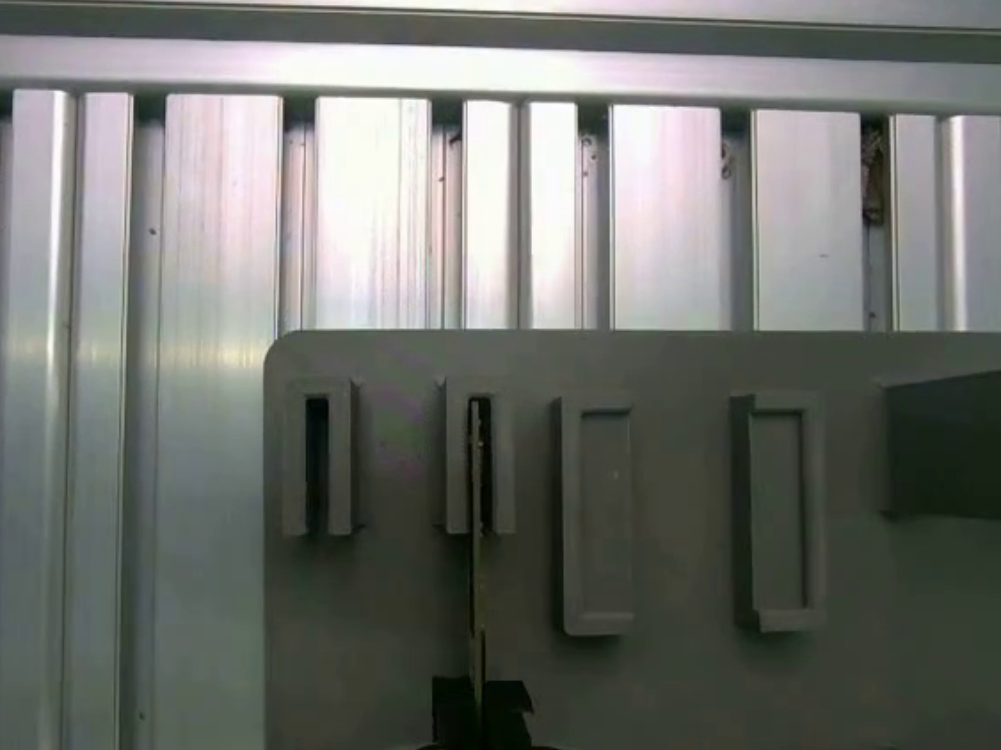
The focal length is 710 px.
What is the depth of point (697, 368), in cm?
18.1
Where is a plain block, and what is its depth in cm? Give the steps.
Location: (596, 514)
Endpoints: (594, 395), (597, 635)
Size in the image = sqrt((597 - 594)^2 + (635 - 395)^2) = 240 px
Actual size ≈ 5.8 cm
Distance = focal length * actual size / size in the image = 710 * 5.8 / 240 = 17.2 cm
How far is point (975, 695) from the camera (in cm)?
18.1
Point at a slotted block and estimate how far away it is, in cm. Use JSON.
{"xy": [498, 452], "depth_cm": 15.6}
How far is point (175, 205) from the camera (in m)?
0.187
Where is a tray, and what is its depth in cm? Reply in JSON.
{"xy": [381, 621], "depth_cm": 17.7}
